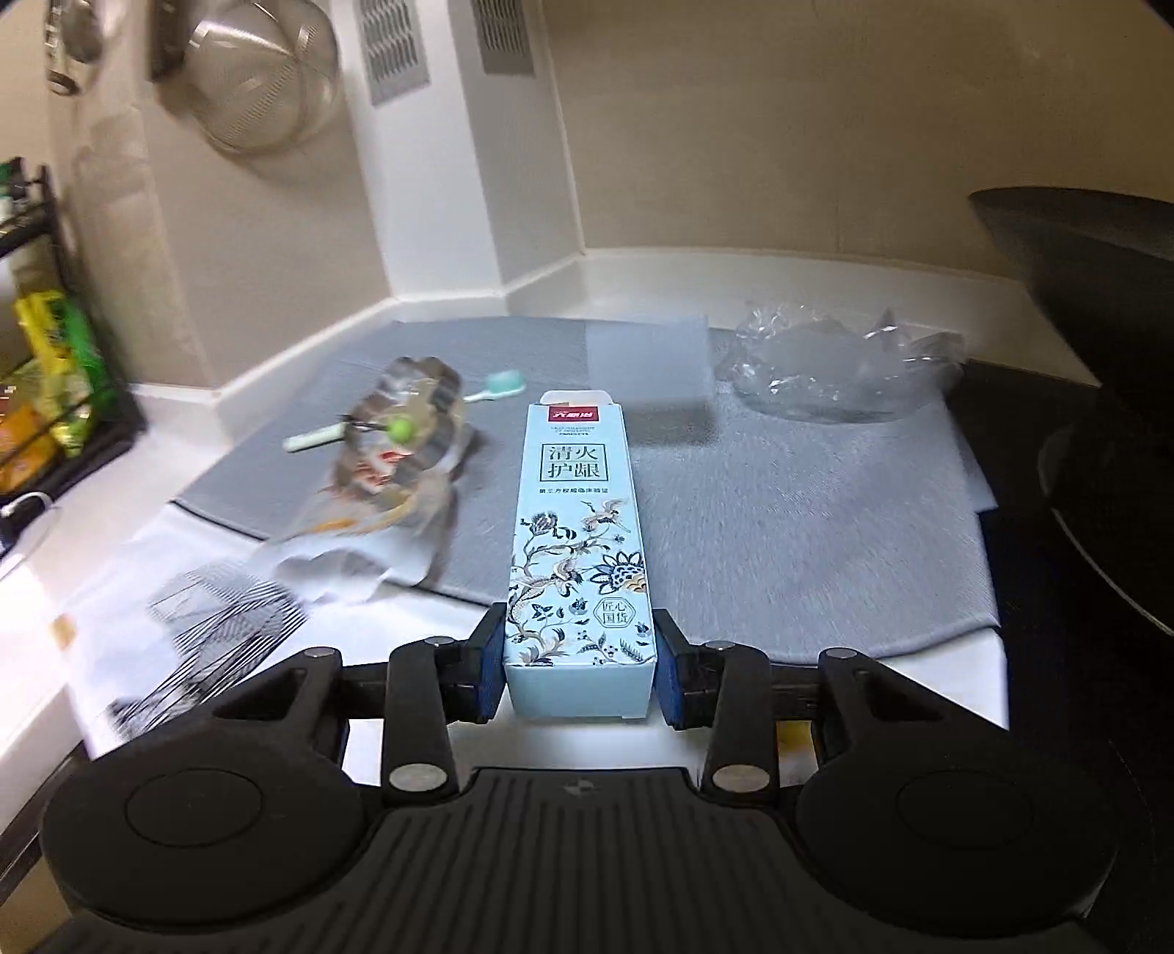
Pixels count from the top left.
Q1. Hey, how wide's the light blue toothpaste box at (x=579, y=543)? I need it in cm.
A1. That'd be about 3.6 cm.

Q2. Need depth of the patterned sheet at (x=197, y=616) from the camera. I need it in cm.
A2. Approximately 22.1 cm.

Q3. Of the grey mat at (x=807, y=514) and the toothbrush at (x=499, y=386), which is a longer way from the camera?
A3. That's the toothbrush.

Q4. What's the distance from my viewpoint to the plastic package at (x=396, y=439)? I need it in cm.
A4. The plastic package at (x=396, y=439) sits about 27.1 cm away.

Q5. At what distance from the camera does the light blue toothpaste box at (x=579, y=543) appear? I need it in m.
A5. That's 0.152 m.

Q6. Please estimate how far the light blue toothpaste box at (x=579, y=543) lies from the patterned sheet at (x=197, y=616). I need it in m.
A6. Just about 0.211 m.

